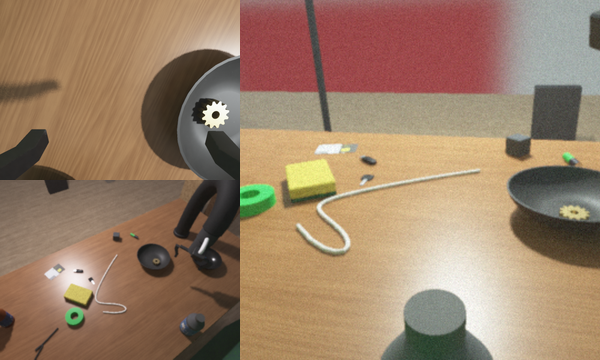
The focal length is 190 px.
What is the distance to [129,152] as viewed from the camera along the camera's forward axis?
256mm

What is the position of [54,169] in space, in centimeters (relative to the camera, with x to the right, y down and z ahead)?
(-8.8, 10.7, 25.0)

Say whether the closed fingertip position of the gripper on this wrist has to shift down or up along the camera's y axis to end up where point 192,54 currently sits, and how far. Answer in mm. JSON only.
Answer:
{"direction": "up", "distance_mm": 75}

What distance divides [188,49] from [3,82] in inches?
9.11

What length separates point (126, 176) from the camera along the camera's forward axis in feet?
0.863

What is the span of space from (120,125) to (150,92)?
58mm

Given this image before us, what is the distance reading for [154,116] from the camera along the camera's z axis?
0.820 ft

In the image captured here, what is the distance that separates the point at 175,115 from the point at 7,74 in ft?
0.716

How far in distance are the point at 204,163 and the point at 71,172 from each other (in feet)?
0.589

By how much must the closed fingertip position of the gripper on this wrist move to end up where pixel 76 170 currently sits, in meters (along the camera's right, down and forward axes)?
(-0.063, 0.079, 0.135)

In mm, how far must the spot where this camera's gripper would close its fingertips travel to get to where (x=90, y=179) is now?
175

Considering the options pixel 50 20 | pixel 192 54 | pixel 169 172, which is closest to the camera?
pixel 50 20

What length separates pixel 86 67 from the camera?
0.749ft

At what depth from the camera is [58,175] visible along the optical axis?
0.828 ft

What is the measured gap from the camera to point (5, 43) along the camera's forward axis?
0.214 meters

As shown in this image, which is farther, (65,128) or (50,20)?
(65,128)

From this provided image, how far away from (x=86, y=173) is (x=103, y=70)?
145mm

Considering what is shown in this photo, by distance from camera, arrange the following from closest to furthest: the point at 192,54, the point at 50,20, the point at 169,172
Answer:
the point at 50,20, the point at 192,54, the point at 169,172

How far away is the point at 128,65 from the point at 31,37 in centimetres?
11.8

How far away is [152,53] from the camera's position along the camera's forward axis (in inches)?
9.18

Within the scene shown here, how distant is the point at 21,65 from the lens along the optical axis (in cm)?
22.0

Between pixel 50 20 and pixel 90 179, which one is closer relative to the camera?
pixel 50 20

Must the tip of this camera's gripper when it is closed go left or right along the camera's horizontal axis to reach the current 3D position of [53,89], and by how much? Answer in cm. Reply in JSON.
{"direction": "left", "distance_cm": 8.6}

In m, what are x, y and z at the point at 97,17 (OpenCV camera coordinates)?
(-0.026, -0.085, 0.219)

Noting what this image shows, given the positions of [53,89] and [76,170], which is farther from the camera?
[76,170]

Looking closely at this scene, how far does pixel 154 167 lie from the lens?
265 mm

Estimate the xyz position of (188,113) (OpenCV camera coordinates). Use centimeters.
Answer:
(9.0, 3.0, 24.2)
